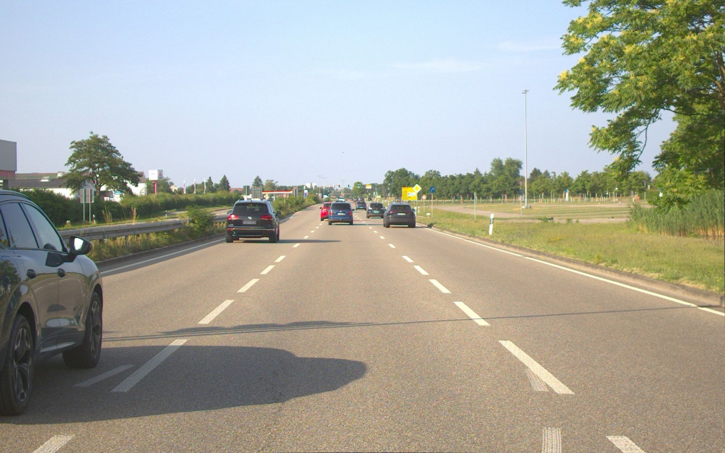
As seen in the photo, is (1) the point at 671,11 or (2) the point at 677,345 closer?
(2) the point at 677,345

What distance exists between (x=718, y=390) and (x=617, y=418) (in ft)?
6.01

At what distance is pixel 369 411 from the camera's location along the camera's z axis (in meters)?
9.56

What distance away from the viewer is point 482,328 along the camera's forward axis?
15964mm

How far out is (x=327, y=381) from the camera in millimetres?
11170

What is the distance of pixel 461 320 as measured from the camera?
56.5 feet

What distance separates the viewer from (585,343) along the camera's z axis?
47.3 ft

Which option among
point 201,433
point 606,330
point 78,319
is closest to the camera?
point 201,433

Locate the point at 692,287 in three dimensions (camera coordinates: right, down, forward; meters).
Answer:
(5.78, 1.13, 22.51)

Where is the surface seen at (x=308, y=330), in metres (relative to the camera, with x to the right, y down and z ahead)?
(-0.62, 1.30, 15.67)

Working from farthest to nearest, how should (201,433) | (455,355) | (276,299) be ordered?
(276,299)
(455,355)
(201,433)

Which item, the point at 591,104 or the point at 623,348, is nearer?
the point at 623,348

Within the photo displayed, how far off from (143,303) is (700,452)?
41.3ft

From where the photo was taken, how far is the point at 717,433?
29.1 ft

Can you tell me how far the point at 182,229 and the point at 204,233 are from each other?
244 cm

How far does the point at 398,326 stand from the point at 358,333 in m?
1.03

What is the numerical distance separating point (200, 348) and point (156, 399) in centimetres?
350

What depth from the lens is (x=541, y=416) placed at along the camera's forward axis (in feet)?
31.1

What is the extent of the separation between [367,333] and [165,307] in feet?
15.1

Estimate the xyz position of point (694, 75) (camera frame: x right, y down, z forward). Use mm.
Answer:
(8123, -3542, 31427)

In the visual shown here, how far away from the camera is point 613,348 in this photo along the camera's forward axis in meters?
13.9

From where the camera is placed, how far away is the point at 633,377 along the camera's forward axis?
38.2 ft

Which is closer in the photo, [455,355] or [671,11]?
[455,355]
